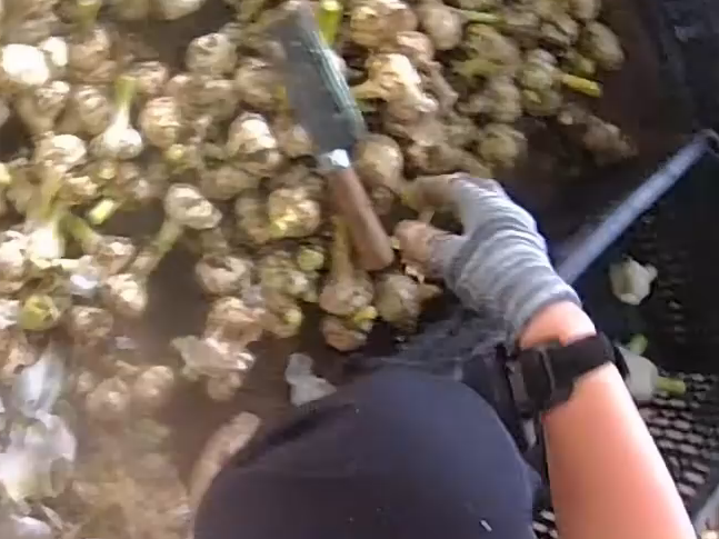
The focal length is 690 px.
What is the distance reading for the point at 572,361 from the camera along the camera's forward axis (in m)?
0.37

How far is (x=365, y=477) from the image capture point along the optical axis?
0.29m

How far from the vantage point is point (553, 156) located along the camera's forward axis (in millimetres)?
792

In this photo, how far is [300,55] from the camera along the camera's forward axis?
0.57 m

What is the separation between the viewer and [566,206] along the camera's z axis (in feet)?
2.58

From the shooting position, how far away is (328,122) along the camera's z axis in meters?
0.59
